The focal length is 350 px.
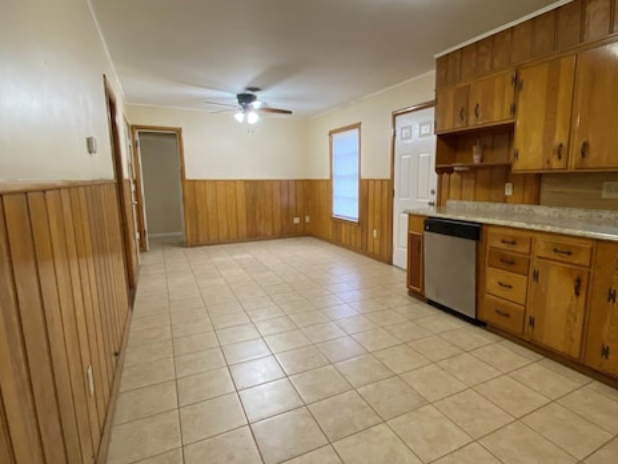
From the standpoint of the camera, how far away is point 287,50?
10.9 feet

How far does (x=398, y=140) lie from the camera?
4.50m

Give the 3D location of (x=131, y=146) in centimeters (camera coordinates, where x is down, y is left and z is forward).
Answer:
(-132, 269, 572)

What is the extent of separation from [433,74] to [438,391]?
338 centimetres

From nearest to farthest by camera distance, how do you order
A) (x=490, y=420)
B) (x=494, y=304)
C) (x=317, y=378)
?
1. (x=490, y=420)
2. (x=317, y=378)
3. (x=494, y=304)

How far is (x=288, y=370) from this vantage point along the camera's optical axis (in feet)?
7.75

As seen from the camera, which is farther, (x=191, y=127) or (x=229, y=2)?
(x=191, y=127)

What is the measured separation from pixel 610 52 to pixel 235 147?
221 inches

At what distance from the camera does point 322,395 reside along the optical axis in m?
2.06

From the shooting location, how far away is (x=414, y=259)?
3.51 m

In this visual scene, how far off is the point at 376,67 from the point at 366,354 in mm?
2973

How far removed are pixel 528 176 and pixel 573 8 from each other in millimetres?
1205

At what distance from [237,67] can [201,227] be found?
338 centimetres

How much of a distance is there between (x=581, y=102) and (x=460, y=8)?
3.53ft

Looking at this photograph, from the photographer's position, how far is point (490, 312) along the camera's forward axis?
2702 mm

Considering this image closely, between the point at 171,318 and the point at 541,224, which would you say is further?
the point at 171,318

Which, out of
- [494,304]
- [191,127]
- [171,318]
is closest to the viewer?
[494,304]

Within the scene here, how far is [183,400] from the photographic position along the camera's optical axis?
211 centimetres

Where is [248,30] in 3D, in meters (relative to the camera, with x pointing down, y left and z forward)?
(-1.63, 0.47, 2.93)

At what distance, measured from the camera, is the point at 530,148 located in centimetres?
258

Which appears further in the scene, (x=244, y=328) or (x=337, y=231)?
(x=337, y=231)

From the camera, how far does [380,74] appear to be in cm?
404

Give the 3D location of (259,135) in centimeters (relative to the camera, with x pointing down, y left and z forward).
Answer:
(-181, 90, 678)
